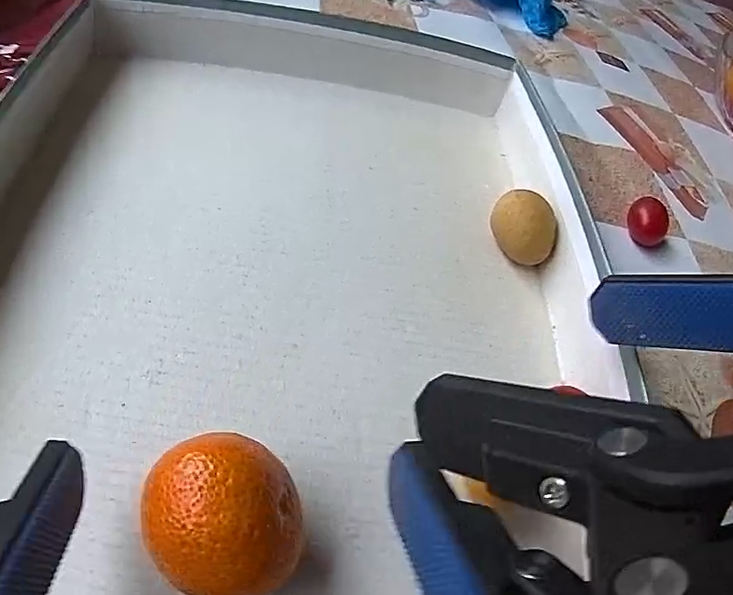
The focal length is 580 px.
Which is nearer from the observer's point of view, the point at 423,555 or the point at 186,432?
the point at 423,555

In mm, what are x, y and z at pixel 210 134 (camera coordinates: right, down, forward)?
(-61, -66, 219)

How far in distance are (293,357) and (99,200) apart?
0.296 feet

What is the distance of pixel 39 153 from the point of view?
0.628 ft

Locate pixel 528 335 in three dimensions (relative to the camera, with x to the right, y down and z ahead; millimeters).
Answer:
(57, 13, 194)

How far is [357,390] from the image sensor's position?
0.16 meters

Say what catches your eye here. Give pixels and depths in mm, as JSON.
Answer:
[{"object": "white tray", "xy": [305, 32], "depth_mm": 245}, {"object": "mandarin orange", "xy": [221, 517], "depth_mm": 97}]

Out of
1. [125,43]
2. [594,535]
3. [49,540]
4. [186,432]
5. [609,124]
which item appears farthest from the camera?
[609,124]

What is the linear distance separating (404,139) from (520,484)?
0.19 meters

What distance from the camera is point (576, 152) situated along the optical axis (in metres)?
0.28

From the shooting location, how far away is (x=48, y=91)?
0.19 metres

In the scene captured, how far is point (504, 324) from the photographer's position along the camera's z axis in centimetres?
19.4

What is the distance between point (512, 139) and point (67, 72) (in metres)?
0.20

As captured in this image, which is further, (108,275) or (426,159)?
(426,159)

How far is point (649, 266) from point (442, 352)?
124mm

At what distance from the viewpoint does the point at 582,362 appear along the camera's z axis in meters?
0.18

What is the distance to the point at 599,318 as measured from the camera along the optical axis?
0.15m

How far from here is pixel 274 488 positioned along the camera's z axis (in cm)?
10.6
